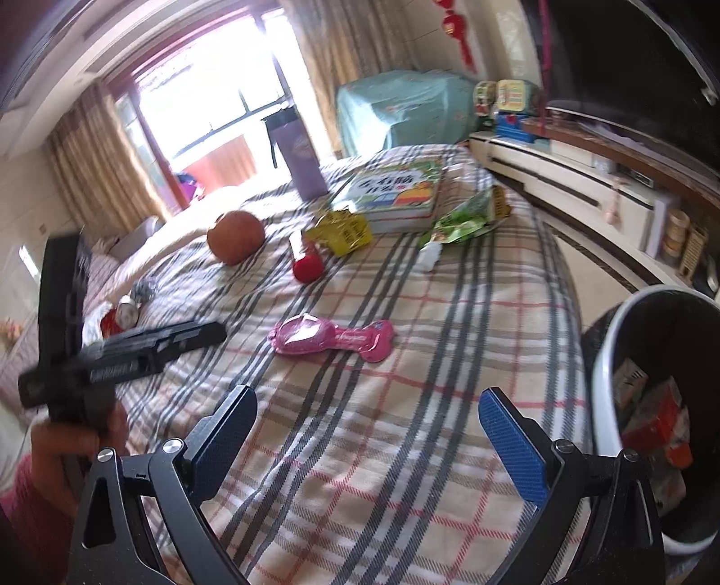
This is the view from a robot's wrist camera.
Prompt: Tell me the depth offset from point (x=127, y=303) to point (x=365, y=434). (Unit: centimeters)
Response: -20.7 cm

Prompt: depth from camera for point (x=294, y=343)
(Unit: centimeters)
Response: 21.2 cm

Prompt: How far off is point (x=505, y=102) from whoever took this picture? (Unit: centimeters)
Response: 102.6 cm

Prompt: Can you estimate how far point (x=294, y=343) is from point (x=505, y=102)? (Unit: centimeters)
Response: 160.3 cm

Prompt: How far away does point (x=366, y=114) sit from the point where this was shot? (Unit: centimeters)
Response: 153.2 cm

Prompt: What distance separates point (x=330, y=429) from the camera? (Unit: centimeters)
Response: 16.9 cm

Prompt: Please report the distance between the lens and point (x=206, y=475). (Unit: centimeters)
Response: 6.4 cm

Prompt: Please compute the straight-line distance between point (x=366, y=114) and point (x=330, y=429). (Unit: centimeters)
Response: 194.2 cm

